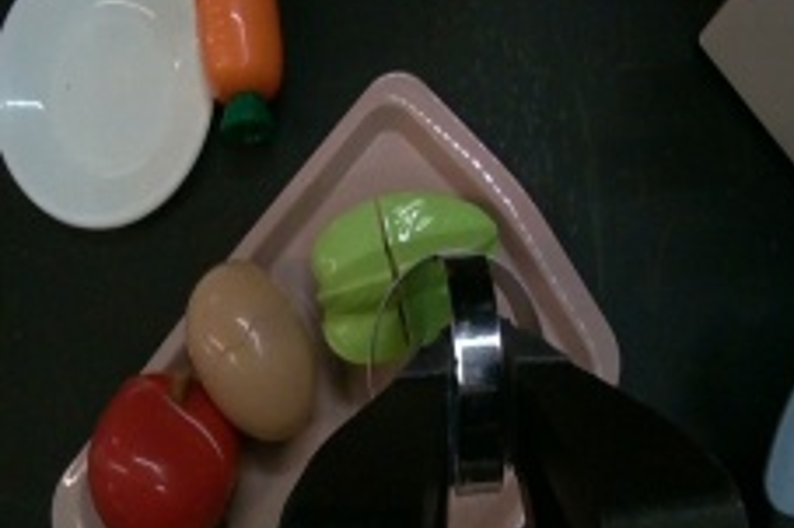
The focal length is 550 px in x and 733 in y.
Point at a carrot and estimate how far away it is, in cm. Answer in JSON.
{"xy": [239, 15], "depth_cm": 23.0}
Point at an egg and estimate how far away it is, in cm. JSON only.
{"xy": [246, 344], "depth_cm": 20.5}
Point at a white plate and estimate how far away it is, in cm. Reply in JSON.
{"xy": [103, 92], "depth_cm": 25.4}
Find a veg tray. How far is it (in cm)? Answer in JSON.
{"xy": [400, 134], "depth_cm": 25.7}
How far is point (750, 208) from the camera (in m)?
0.263
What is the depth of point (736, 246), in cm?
26.1
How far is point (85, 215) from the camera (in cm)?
24.5
